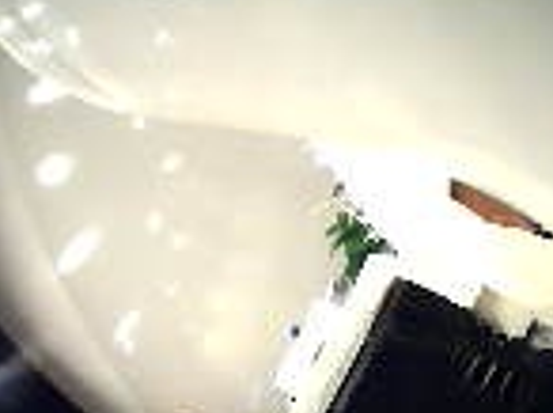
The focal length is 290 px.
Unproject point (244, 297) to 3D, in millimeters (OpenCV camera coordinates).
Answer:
(-114, 310, 949)

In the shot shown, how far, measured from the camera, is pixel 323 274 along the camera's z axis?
828 millimetres

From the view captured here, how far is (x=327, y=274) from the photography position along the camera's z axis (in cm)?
82.4

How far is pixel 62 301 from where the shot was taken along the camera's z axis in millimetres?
1882

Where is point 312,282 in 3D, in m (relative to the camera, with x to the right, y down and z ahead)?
(0.111, 0.231, 0.853)

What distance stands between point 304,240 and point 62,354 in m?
3.044

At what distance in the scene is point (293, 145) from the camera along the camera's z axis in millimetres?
673

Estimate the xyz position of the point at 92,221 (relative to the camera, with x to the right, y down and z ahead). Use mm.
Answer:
(-666, 27, 946)

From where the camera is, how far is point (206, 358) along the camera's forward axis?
1.213 m

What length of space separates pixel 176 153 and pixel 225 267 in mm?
383

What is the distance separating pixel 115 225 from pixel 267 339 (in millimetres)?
707

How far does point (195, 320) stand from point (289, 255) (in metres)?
0.552

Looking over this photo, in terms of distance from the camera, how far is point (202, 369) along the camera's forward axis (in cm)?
128.8

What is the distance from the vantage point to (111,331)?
132.5 centimetres

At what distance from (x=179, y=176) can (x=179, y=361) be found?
1054 millimetres

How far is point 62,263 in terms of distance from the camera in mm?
1123

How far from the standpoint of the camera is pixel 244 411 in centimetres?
142.5

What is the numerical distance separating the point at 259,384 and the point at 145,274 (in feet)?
2.520
